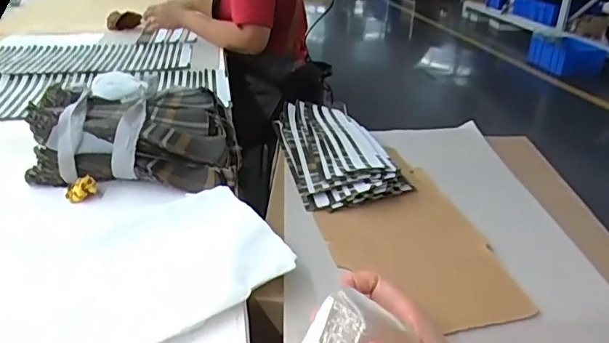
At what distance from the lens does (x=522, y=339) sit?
0.491m

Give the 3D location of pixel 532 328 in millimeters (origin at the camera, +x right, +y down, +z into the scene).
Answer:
(228, 157, 503)

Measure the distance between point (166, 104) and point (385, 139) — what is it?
15.94 inches

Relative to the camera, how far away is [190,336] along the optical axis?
1.489ft

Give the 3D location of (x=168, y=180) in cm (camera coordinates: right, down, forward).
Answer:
(-18.0, 1.2, 66.4)

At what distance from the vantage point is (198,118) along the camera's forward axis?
27.37 inches

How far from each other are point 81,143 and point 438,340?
522 mm

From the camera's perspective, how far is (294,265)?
1.730 ft

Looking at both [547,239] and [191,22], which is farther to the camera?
[191,22]

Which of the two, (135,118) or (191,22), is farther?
(191,22)

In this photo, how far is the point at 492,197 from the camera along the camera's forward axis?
100.6 centimetres

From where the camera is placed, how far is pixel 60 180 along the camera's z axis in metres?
0.674

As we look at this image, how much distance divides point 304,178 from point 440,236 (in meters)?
0.212

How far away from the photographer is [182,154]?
669 mm

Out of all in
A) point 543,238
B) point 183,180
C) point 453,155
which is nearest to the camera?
point 183,180

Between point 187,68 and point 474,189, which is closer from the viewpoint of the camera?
point 474,189

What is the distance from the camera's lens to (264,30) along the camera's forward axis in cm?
123.8

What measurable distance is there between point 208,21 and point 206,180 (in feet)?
2.504

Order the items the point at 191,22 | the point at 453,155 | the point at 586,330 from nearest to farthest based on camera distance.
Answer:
the point at 586,330, the point at 453,155, the point at 191,22

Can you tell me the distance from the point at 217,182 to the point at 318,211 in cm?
13.9

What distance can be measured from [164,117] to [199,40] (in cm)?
74.6

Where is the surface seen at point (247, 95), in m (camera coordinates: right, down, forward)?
(-0.163, -0.217, 1.437)

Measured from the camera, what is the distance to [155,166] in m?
0.664
